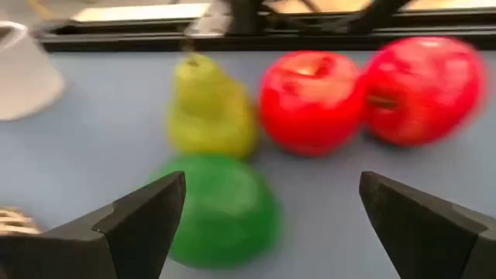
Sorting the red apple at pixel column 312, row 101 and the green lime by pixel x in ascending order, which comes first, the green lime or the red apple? The green lime
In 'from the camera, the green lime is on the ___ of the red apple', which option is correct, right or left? Left
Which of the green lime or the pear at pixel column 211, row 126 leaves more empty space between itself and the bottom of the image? The pear
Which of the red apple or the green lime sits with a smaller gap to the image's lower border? The green lime
